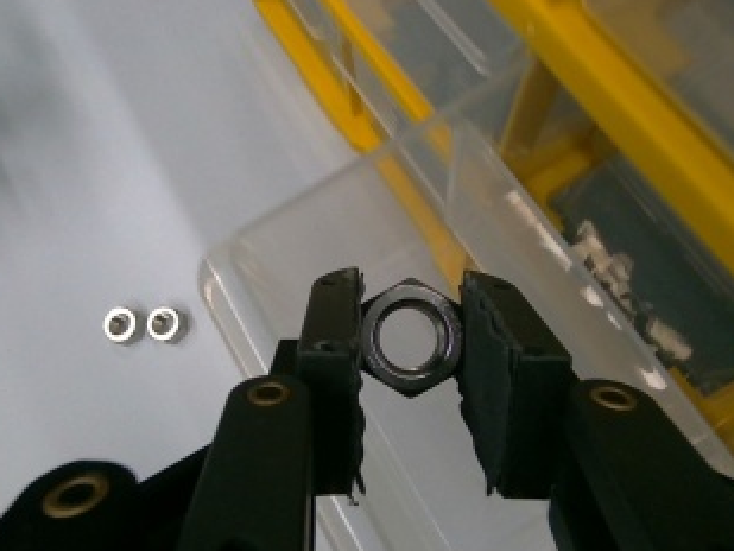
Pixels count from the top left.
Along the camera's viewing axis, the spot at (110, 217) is 13.9 inches out.
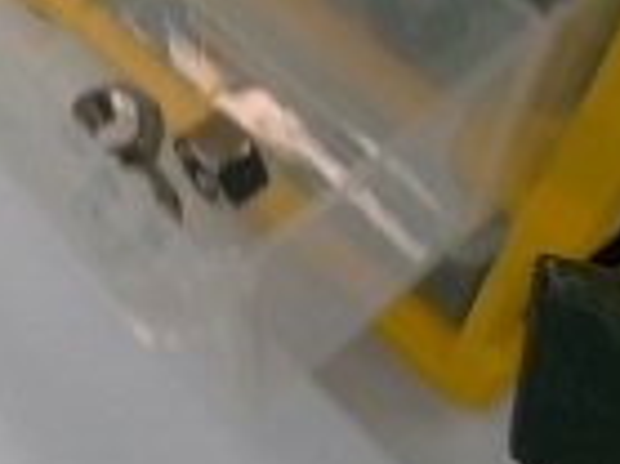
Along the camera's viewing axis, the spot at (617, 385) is 3.4 inches out.
